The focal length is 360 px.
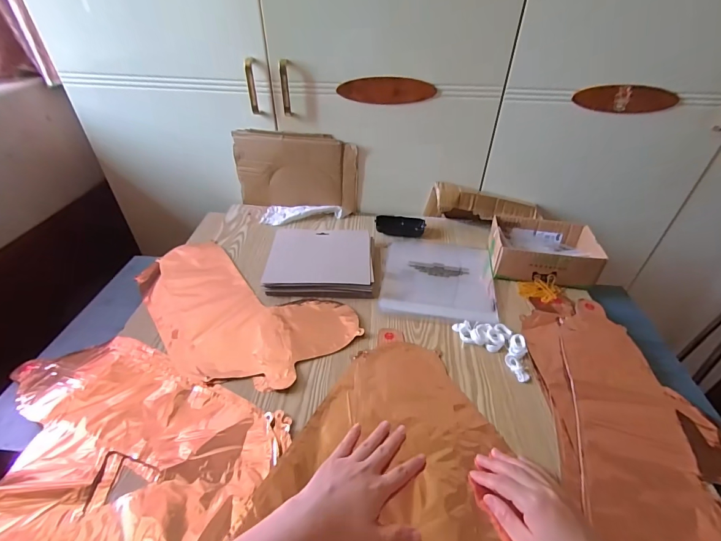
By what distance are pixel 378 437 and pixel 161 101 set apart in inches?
39.12

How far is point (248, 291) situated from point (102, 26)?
74.2 cm

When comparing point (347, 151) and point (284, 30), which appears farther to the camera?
point (284, 30)

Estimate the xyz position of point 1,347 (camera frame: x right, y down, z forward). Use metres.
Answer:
(-0.699, 0.150, 0.696)

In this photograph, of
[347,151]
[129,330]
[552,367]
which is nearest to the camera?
[552,367]

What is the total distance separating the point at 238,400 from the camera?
0.483 m

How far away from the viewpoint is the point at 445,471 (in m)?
0.415

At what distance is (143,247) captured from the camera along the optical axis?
3.429 feet

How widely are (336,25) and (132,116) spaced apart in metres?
0.604

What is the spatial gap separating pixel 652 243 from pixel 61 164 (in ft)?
5.248

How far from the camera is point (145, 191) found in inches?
39.86

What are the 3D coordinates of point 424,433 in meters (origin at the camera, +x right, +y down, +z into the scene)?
(0.081, 0.206, 0.452)

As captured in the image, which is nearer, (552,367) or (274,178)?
(552,367)

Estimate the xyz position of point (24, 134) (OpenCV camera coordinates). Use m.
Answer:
(-0.820, -0.332, 0.872)

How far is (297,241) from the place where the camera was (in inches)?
28.47

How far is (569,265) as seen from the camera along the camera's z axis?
648mm

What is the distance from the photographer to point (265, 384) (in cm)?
50.5

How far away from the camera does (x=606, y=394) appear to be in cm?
49.6

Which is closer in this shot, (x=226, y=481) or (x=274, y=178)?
(x=226, y=481)

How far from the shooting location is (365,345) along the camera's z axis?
22.10 inches

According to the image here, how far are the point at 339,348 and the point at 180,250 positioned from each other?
42.3 cm

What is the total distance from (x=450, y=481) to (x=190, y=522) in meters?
0.282

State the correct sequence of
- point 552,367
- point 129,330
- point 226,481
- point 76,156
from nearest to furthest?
point 226,481 → point 552,367 → point 129,330 → point 76,156
